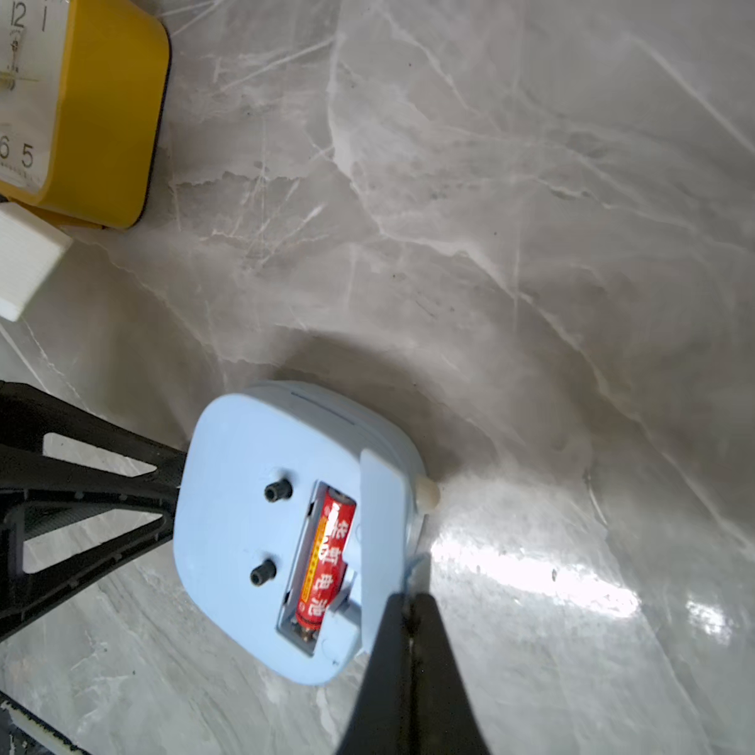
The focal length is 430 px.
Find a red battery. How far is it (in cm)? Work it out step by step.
Position in the image: (323, 575)
Endpoints: (308, 640), (344, 495)
Apparent size = sqrt((344 - 308)**2 + (640 - 495)**2) = 149 px
True size ~ 5.1 cm
Depth = focal length * true size / apparent size = 430 * 5.1 / 149 = 14.7 cm
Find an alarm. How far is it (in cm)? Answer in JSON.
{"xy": [34, 80], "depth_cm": 20.7}
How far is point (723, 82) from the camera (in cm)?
12.4
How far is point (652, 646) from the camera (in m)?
0.141
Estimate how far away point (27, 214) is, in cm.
13.4
